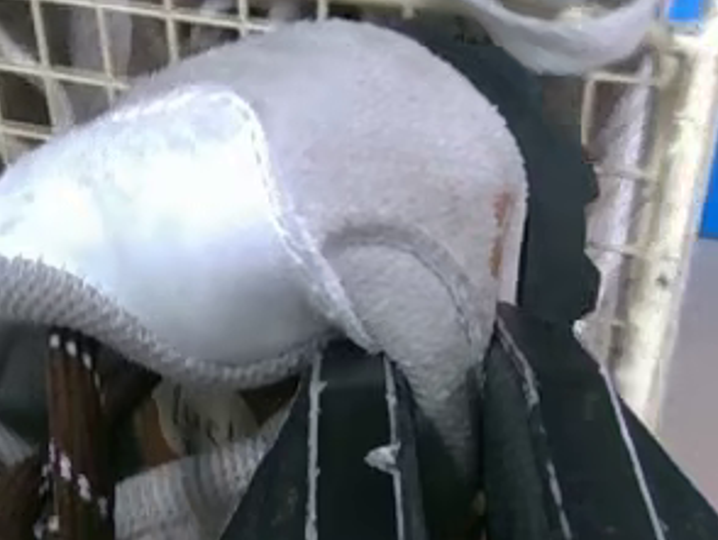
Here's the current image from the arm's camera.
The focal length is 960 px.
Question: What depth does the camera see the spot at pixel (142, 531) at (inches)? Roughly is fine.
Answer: Its depth is about 4 in.

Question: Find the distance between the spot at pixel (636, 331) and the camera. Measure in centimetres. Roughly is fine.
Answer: Somewhere near 12 cm.

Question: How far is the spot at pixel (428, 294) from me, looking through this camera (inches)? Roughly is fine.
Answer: Looks like 3 in.

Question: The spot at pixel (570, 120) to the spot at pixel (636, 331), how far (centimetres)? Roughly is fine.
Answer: Just about 3 cm.

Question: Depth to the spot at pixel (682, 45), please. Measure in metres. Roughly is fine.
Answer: The spot at pixel (682, 45) sits about 0.12 m away.

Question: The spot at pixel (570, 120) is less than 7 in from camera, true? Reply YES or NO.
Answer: YES

